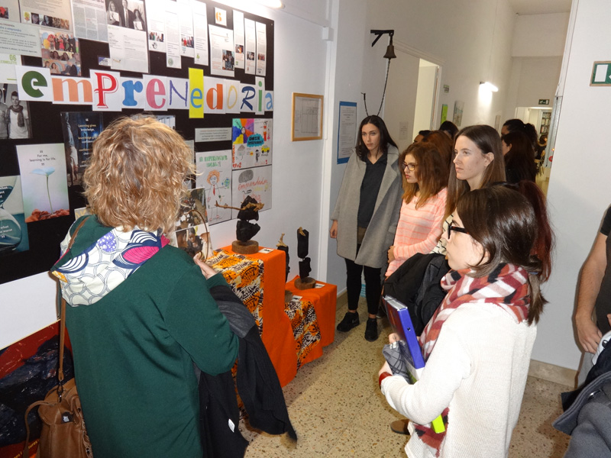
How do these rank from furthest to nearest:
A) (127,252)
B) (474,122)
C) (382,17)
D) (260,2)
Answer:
(474,122)
(382,17)
(260,2)
(127,252)

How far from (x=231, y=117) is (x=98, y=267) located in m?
1.65

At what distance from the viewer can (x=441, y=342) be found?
1068 millimetres

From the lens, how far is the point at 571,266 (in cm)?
269

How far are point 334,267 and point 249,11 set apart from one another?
7.17 feet

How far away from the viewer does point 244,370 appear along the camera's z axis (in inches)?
50.3

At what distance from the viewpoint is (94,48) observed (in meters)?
1.72

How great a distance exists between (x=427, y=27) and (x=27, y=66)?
4639 millimetres

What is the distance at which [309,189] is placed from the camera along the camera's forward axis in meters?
3.40

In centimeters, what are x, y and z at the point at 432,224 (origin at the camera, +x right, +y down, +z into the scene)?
(76, -3, 261)

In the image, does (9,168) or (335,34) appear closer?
(9,168)

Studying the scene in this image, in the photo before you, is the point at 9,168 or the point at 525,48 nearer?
the point at 9,168

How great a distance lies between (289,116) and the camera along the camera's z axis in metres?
3.00

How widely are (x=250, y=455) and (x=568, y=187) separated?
2351mm

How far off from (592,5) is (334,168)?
6.28ft

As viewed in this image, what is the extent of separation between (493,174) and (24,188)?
6.55ft

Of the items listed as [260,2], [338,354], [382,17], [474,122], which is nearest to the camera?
[260,2]

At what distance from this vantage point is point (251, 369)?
50.3 inches

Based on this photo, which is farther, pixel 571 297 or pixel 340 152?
pixel 340 152

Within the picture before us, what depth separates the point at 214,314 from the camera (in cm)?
109

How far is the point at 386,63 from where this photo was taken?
427 cm

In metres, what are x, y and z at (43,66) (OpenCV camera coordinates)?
(-0.93, -0.58, 1.55)

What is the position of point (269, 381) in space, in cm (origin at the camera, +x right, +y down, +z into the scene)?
(-11, 46, 131)
